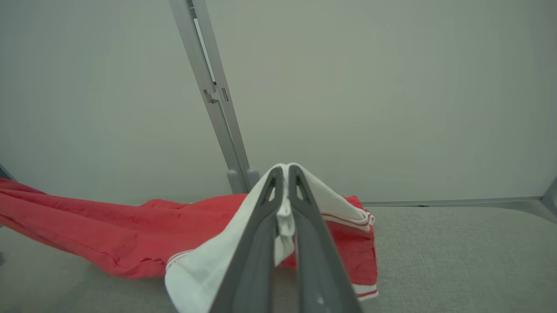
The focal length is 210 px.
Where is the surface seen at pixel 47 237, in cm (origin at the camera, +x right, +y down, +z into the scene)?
(-22.4, 7.9, 19.6)

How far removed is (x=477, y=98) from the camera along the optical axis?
491 millimetres

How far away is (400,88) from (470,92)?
0.163 m

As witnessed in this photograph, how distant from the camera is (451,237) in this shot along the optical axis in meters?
0.284

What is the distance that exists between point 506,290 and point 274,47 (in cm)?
54.3

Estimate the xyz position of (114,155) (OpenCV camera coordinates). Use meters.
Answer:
(-0.564, 0.001, 0.725)

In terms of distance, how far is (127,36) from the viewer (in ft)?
1.670

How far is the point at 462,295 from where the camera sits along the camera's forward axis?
0.220m

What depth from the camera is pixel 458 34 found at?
0.429 metres

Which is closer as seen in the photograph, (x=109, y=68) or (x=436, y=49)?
(x=436, y=49)

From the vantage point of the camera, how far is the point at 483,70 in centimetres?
45.7

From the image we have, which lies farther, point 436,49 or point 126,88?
point 126,88

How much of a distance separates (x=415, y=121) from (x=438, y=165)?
0.168 meters

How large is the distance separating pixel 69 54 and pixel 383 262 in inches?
33.52

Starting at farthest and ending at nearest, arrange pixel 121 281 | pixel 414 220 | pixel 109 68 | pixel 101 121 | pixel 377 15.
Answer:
pixel 101 121 → pixel 109 68 → pixel 377 15 → pixel 414 220 → pixel 121 281

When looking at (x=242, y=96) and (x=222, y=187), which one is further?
(x=222, y=187)

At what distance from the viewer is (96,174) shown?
30.94 inches

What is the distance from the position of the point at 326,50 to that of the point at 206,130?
388 mm

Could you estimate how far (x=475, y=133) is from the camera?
53.8 cm

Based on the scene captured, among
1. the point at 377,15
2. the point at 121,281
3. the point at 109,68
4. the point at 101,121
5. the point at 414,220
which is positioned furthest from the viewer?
the point at 101,121

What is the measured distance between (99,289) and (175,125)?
0.450 meters

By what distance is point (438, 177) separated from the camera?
62.4 centimetres

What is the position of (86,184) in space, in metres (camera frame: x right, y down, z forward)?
(-0.759, 0.114, 0.822)
